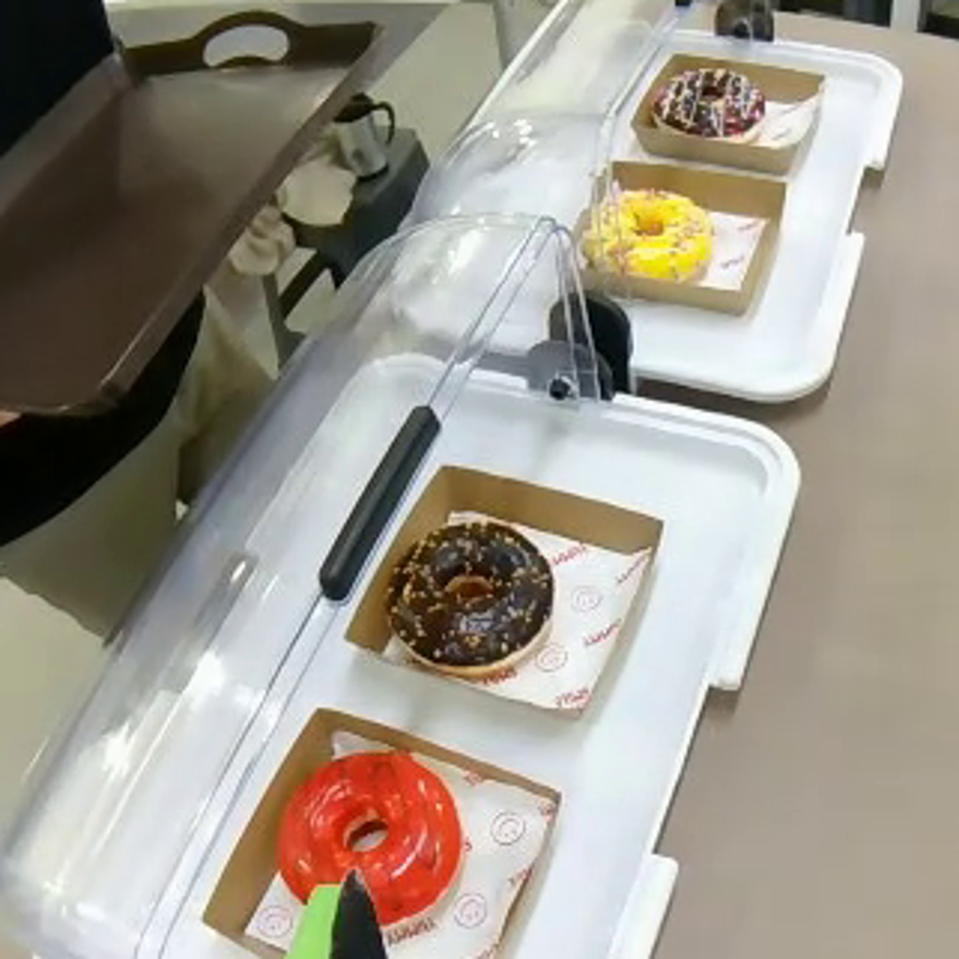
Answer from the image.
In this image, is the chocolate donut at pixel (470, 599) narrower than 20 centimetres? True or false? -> true
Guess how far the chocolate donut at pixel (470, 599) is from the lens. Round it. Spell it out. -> fifty-nine centimetres
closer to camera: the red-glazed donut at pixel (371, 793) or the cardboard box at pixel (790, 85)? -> the red-glazed donut
